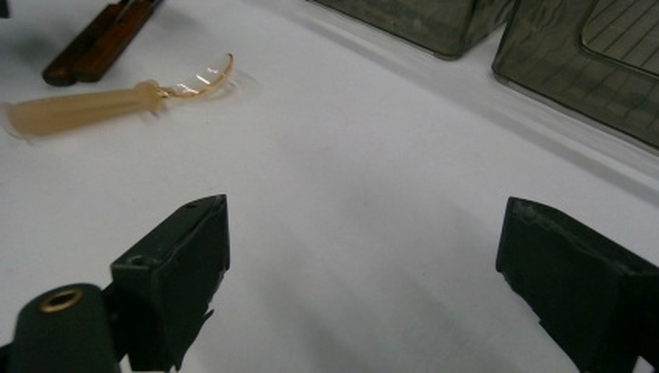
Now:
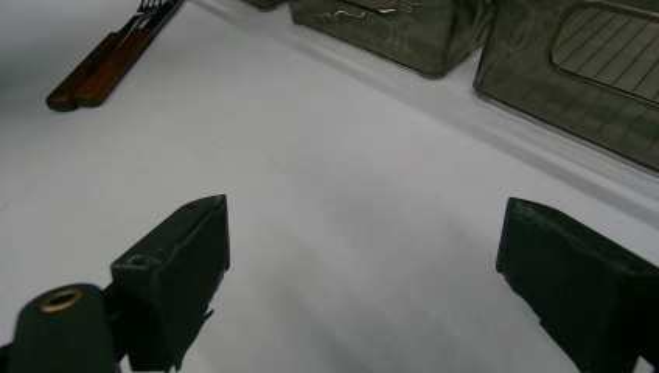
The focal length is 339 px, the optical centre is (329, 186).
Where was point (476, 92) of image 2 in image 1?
[494, 75]
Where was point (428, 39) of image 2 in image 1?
[445, 17]
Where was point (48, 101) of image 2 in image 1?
[45, 75]
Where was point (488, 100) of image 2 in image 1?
[508, 83]
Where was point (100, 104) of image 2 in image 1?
[99, 80]
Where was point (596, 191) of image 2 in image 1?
[619, 181]
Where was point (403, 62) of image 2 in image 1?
[417, 42]
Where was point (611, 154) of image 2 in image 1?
[636, 142]
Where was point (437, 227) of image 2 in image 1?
[453, 215]
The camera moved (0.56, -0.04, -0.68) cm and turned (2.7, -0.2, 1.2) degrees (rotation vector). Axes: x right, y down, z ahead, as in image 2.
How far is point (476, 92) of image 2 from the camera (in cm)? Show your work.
Same point in image 1: (494, 75)
Lens distortion: small
Without the rotation = (494, 75) rotated by (-2.7, 0.2, -1.2) degrees = (491, 89)
Parallax in x = 491 − 476 = 15 px
Pixels from centre = 491 − 329 = 162 px
Depth = (focal length × move right − pixels from centre × move ahead) / parallax = (339 × 0.56 − 162 × (-0.68)) / 15 = (189.84 − (-110.16)) / 15 = 300 / 15 = 20.0 cm
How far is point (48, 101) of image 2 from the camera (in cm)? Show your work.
Same point in image 1: (45, 75)
Lens distortion: small
Without the rotation = (45, 75) rotated by (-2.7, 0.2, -1.2) degrees = (49, 99)
Parallax in y = 99 − 101 = -2 px, too small to triangulate
Depth ≈ 22.8 cm
